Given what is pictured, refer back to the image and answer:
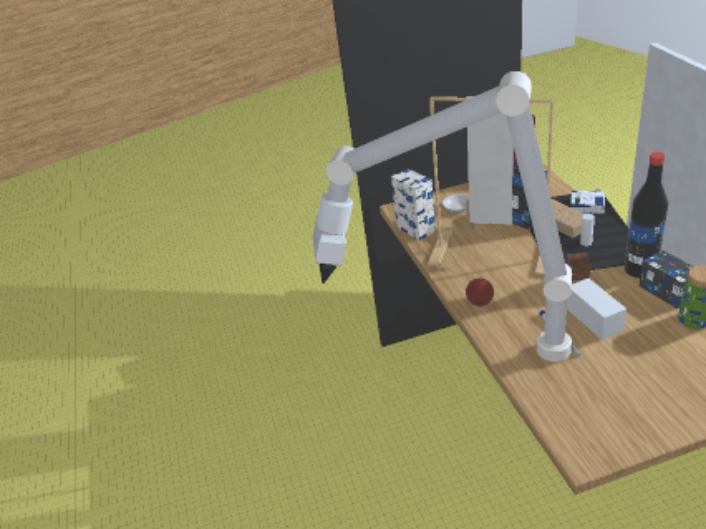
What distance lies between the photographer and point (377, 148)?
136.0cm

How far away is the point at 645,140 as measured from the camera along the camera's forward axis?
2230 millimetres

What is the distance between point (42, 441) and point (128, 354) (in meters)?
0.459

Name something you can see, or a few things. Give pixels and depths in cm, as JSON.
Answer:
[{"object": "block", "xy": [597, 309], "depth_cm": 151.4}, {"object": "jar", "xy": [700, 297], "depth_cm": 146.1}, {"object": "box", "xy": [413, 204], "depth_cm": 187.9}]

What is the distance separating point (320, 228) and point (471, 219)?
18.73 inches

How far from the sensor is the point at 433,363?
8.263 feet

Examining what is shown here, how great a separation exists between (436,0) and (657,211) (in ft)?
2.855

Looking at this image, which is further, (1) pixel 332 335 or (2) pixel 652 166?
(1) pixel 332 335

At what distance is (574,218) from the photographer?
1.867m

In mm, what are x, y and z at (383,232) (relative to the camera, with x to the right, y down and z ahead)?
(102, -102, 2365)

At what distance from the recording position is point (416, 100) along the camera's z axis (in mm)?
2154

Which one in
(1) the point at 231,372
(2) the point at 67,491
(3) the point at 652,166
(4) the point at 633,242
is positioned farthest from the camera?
(1) the point at 231,372

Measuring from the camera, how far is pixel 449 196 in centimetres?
205.7

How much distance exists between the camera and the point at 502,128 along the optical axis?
5.331 ft

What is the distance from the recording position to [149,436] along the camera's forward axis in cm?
241.2

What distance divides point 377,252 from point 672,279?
1050mm

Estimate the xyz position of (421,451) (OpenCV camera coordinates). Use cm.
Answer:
(21.4, 58.2, 220.2)
